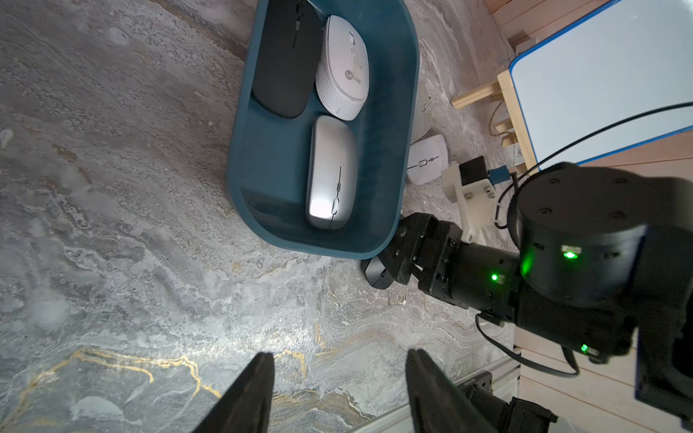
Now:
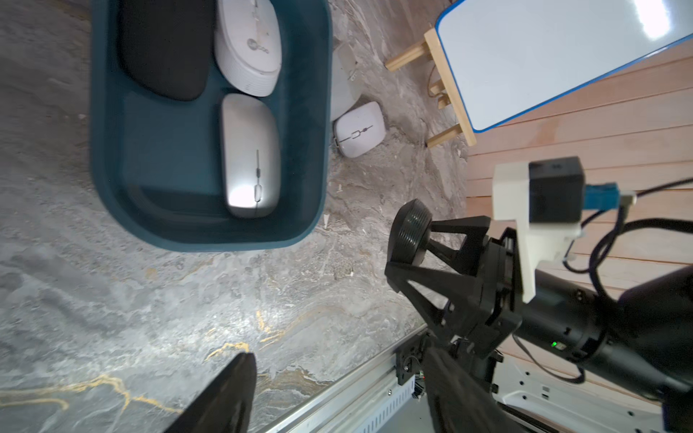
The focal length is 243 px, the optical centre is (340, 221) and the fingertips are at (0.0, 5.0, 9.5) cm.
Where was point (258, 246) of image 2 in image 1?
[334, 254]
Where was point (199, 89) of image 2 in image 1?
[300, 110]
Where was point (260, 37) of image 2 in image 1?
[355, 69]
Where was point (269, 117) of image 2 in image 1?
[351, 140]
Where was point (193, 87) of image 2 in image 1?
[295, 107]
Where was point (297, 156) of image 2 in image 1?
[371, 177]
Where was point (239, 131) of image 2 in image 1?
[326, 149]
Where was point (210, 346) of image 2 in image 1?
[272, 350]
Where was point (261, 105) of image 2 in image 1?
[346, 128]
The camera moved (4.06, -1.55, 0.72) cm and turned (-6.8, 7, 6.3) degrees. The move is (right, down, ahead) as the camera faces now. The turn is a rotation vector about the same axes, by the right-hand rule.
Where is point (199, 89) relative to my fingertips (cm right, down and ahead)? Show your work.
In image 1: (300, 110)
Lens distortion: small
With the camera's turn undone = (300, 110) rotated by (6.8, -7, -6.3) degrees = (250, 76)
Shift in x = 250 − 199 = 51 px
Pixels from centre = 250 − 340 = -90 px
Depth = (focal length × move right − pixels from centre × move ahead) / shift = (243 × 4.06 − (-90) × 0.72) / 51 = (986.58 − (-64.8)) / 51 = 1051.38 / 51 = 20.6 cm
Right of the camera ≈ -11.9 cm
Down from the camera ≈ -10.5 cm
Offset = (right, down, depth) − fingertips = (-11.9, -10.5, 20.6) − (0.0, 5.0, 9.5) = (-11.9, -15.5, 11.1) cm
Between the fingers? no
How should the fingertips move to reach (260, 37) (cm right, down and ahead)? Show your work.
In image 1: (355, 69)
Lens distortion: small
With the camera's turn undone = (355, 69) rotated by (6.8, -7, -6.3) degrees = (305, 26)
Shift in x = 305 − 260 = 45 px
Pixels from centre = 305 − 340 = -35 px
Depth = (focal length × move right − pixels from centre × move ahead) / shift = (243 × 4.06 − (-35) × 0.72) / 45 = (986.58 − (-25.2)) / 45 = 1011.78 / 45 = 22.5 cm
Right of the camera ≈ -7.4 cm
Down from the camera ≈ -16.0 cm
Offset = (right, down, depth) − fingertips = (-7.4, -16.0, 22.5) − (0.0, 5.0, 9.5) = (-7.4, -21.0, 13.0) cm
Between the fingers? no
